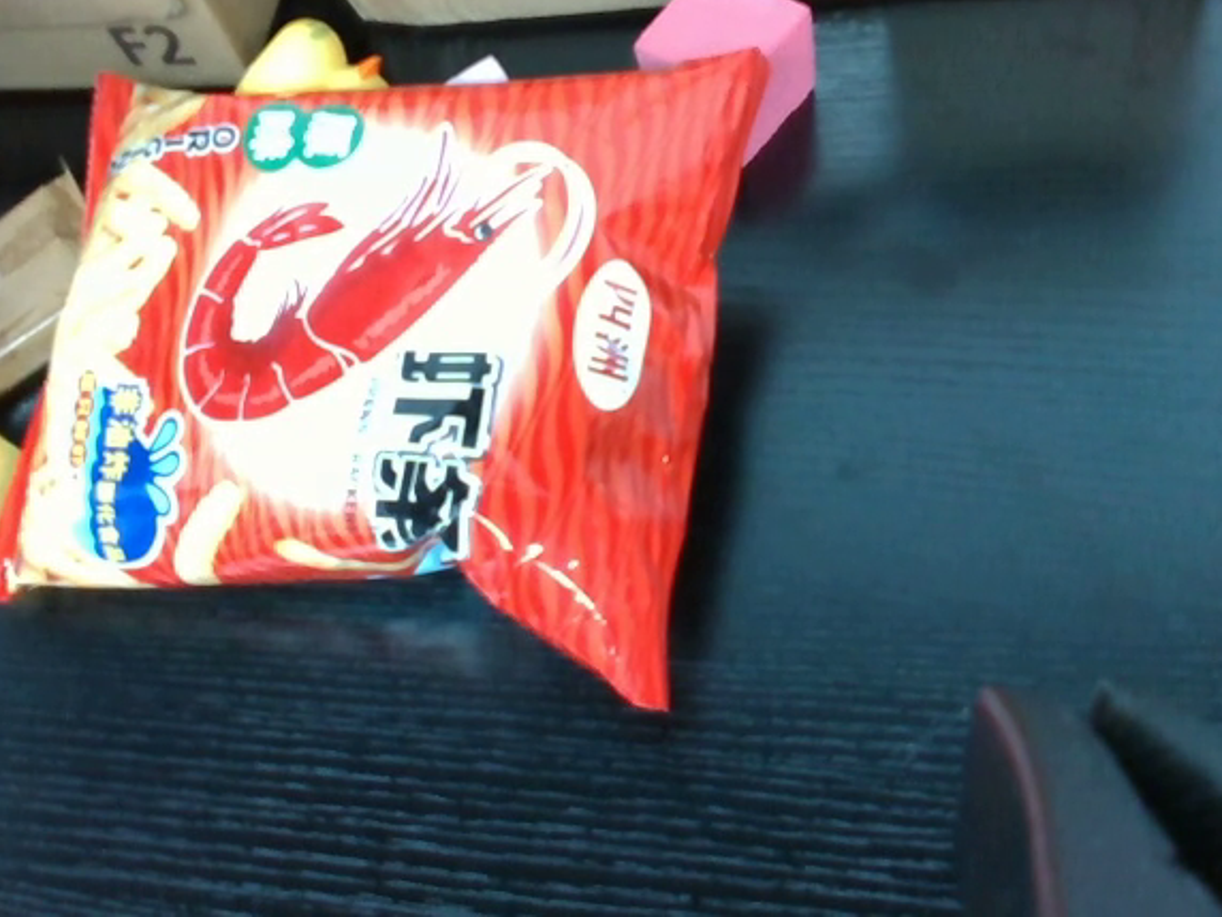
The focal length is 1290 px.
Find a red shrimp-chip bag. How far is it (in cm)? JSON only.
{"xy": [381, 330], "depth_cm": 31.0}
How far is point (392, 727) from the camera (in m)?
0.342
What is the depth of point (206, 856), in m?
0.340
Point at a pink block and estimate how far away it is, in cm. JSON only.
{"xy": [723, 13], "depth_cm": 37.5}
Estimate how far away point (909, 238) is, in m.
0.368
